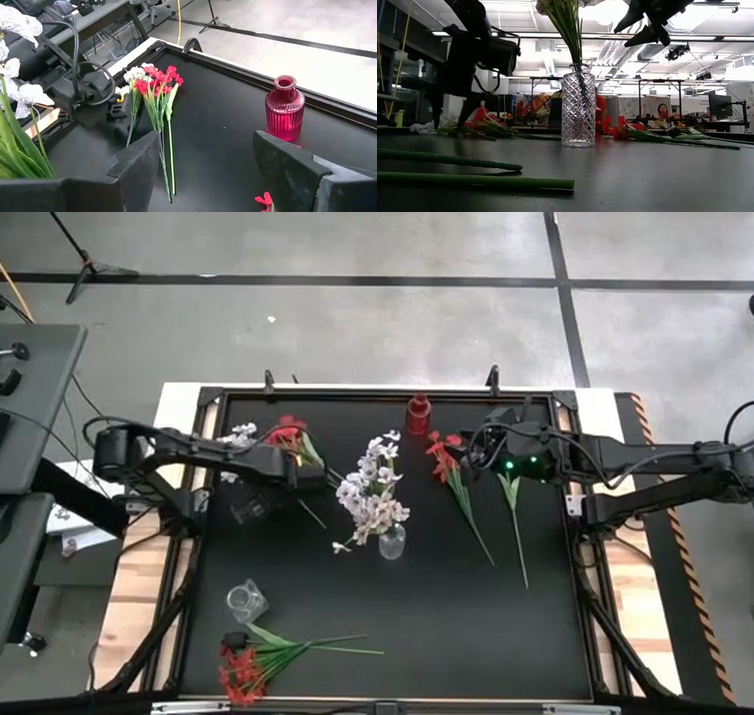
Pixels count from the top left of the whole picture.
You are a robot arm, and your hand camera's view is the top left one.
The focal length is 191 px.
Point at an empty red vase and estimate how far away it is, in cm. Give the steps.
Position in the image: (285, 108)
Opposite edges: (266, 105), (303, 110)
Size in pixels = √((303 − 266)² + (110 − 105)²) = 37 px
Real size ≈ 5.7 cm
Depth = focal length × real size / size in pixels = 191 × 5.7 / 37 = 29.4 cm
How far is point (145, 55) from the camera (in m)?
0.72
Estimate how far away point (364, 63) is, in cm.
137.0
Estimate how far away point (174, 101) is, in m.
0.52
